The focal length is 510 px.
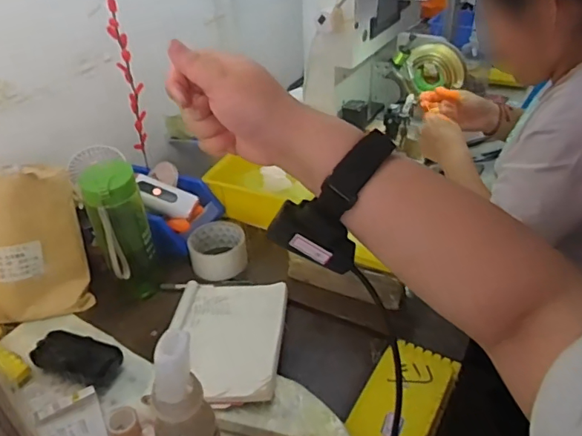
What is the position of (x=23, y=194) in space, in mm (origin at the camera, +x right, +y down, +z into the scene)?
(-343, -30, 653)

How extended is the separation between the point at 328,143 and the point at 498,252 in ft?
0.46

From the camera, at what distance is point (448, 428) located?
28.44 inches

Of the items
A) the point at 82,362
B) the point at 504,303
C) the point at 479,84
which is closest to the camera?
the point at 504,303

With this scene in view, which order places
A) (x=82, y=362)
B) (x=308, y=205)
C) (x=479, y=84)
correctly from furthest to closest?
(x=479, y=84) > (x=82, y=362) > (x=308, y=205)

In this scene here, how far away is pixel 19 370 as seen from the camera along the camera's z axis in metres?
0.61

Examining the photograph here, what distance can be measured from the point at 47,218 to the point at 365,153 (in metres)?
0.50

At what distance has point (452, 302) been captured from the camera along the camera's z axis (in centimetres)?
36.3

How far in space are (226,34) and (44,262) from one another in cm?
57.2

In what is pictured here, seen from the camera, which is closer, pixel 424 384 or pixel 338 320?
pixel 424 384

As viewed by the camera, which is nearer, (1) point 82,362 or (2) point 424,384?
(2) point 424,384

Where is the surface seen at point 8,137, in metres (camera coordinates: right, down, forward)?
(-0.376, -0.107, 0.678)

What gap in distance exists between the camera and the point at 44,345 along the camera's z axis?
63.0cm

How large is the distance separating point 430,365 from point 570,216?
50.7 centimetres

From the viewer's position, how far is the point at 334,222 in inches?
15.06

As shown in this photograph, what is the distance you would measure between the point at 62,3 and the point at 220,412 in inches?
23.65

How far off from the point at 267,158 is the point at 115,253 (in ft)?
1.16

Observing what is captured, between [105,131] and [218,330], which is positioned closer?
[218,330]

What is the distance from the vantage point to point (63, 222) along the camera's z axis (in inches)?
27.23

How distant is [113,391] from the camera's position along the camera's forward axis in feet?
2.01

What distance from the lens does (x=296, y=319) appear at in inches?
26.82

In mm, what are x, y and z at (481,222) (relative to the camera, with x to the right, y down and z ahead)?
(126, 3, 334)

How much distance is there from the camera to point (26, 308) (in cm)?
68.6
